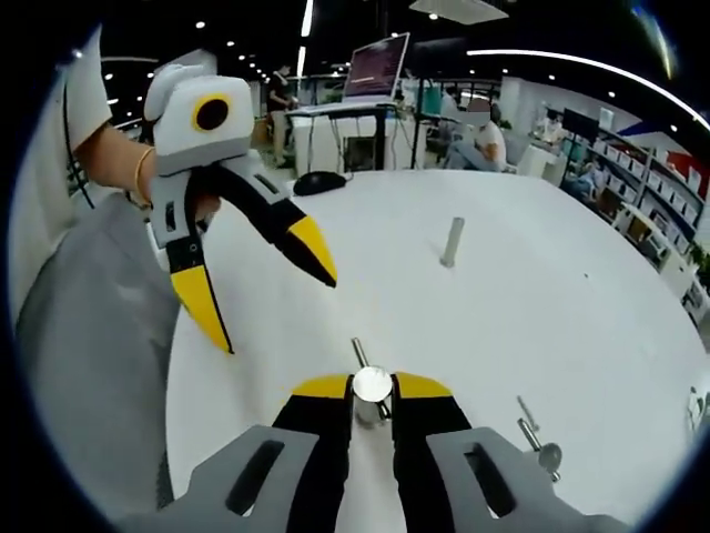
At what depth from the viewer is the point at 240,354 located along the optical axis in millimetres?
177

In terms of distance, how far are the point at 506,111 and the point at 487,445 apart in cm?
593.8

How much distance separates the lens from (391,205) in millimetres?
404

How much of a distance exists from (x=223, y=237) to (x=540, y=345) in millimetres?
448

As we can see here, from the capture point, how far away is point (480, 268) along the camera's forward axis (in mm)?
280

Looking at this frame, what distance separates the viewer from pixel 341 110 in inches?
19.02

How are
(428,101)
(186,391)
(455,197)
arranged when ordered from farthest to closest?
(428,101), (455,197), (186,391)

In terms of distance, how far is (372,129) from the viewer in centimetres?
177.5

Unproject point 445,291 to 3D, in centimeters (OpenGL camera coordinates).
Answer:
(8.6, -2.3, -24.7)

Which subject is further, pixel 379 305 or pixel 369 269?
pixel 369 269

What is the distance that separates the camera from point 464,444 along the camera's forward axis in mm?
48

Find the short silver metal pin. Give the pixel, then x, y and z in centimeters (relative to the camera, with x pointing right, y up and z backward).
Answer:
[372, 384], at (0.3, -5.8, -10.9)

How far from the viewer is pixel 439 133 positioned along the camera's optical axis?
257.0cm

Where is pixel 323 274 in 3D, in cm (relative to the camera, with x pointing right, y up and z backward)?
(-2.8, -0.3, -14.8)

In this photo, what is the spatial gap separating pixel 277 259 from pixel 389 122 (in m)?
2.00

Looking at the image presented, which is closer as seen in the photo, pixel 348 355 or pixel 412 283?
pixel 348 355

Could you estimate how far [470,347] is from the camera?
7.59 inches

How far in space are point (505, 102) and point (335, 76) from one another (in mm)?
3912
